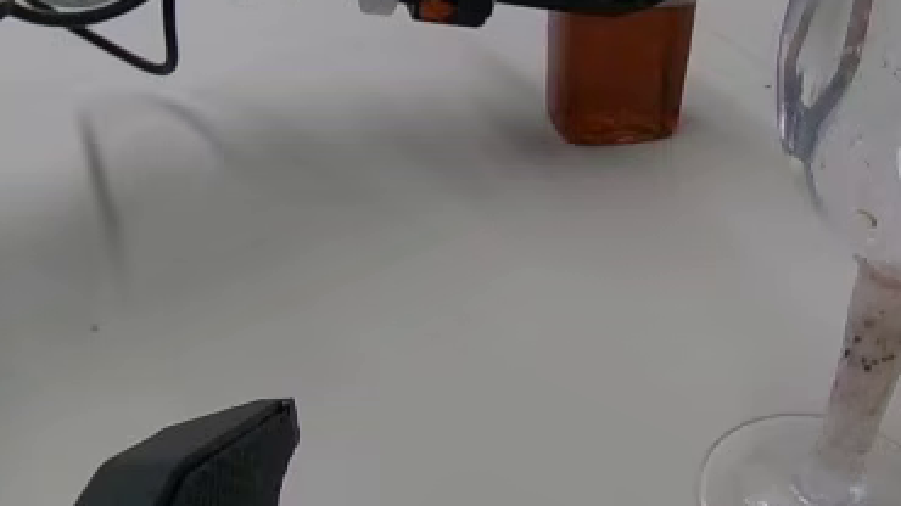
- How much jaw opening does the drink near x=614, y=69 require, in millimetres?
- Roughly 57 mm.
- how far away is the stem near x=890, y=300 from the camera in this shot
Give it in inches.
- About 7.5 in from the camera.
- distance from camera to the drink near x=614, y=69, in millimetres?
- About 389 mm from the camera.
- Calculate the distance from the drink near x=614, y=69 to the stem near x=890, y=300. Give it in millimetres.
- 225 mm
